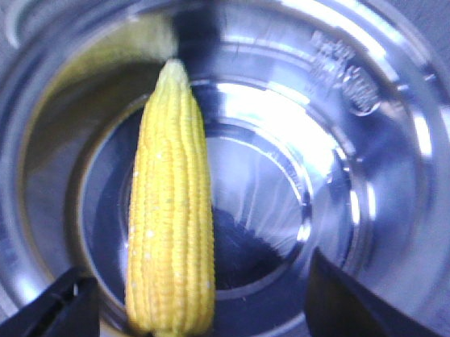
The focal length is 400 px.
<question>Determine if the end effector, advanced 4 in along its pointing direction, would still be short of the corn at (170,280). (Y/N)</question>
<answer>N.</answer>
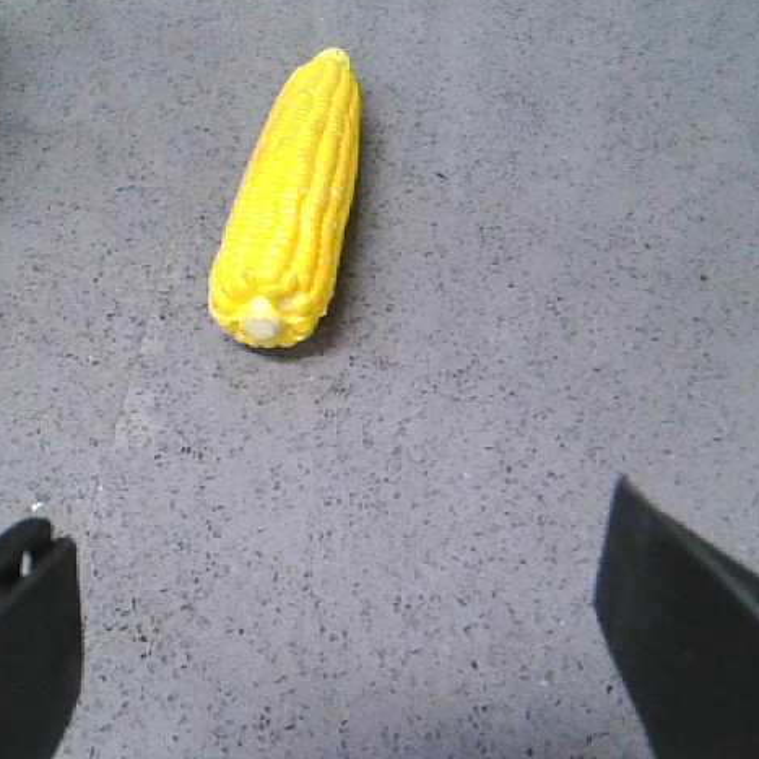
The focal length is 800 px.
<question>Determine if the end effector, advanced 17 in along its pointing direction, would still be short of the corn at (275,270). (Y/N)</question>
<answer>N.</answer>
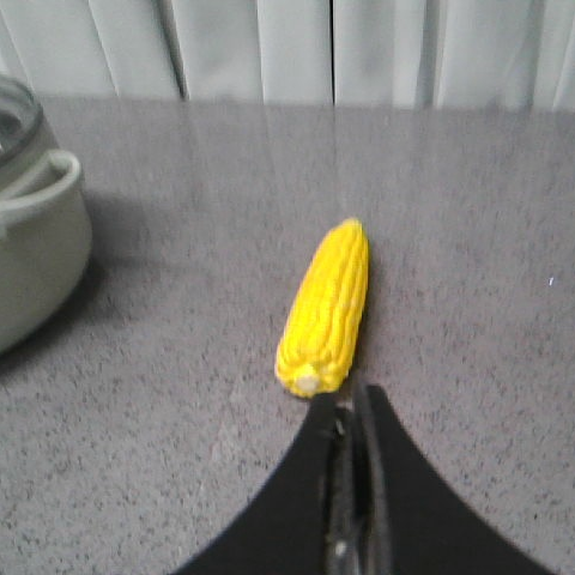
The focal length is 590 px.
<question>Determine if the end effector, advanced 10 in along its pointing direction, would still be short of the corn. (Y/N)</question>
<answer>N.</answer>
